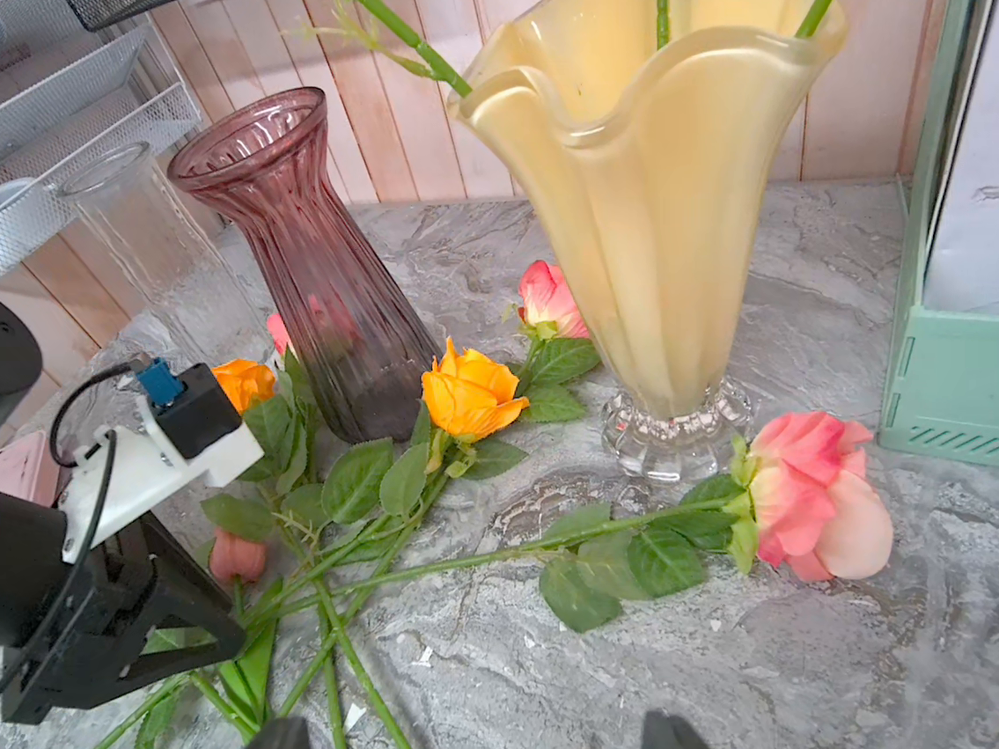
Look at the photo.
If the robot pushed the orange rose seen at (474,407) sideways toward the purple vase seen at (252,169), would it push to the left or right, as seen by the camera?
Answer: left
If the purple vase seen at (252,169) is tapped gently on its left side as the camera sees it, so it shifts a bit, are the orange rose seen at (474,407) and the purple vase seen at (252,169) further apart or closer together afterwards?
Answer: closer together
In top-left-origin pixel coordinates, would checking whether the y of the purple vase seen at (252,169) is below the y of the thin green stem seen at (381,708) numerically return true?
Answer: yes
